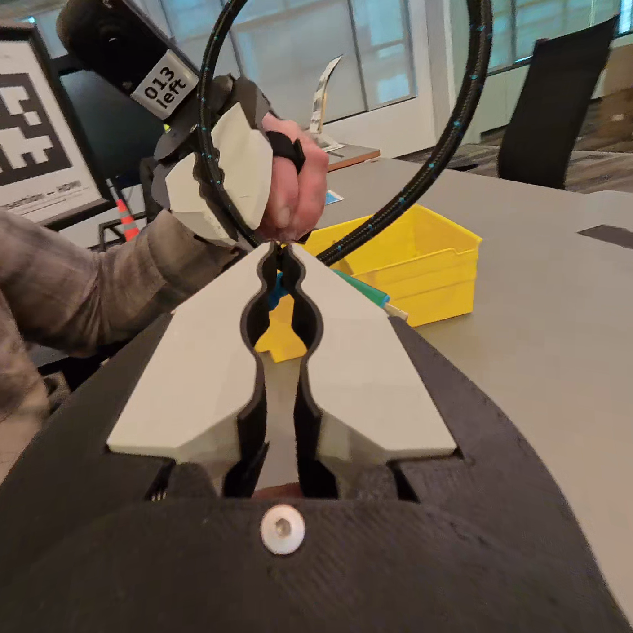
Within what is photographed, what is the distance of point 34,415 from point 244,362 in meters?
0.31

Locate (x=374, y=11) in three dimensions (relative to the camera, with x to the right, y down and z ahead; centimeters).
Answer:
(69.5, -381.6, 421.7)

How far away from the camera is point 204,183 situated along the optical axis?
17.4 centimetres

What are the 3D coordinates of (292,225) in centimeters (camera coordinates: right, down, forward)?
(-1.6, -5.7, 21.5)

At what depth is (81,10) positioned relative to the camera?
16.3 cm

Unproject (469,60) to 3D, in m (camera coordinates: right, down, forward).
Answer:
(0.046, -0.080, 0.109)

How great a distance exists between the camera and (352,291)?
0.11 metres

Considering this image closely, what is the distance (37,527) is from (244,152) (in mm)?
157

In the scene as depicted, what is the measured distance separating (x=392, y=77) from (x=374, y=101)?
35.6 cm

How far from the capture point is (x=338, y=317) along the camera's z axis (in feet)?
0.32

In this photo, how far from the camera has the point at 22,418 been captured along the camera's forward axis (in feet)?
0.90

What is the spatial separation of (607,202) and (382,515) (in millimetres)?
854

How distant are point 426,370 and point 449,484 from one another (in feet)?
0.08

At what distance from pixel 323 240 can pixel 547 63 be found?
1.14m

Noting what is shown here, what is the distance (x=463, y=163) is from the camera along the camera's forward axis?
13.116ft

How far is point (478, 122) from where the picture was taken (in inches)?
188.80

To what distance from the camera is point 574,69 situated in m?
1.01

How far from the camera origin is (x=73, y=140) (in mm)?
570
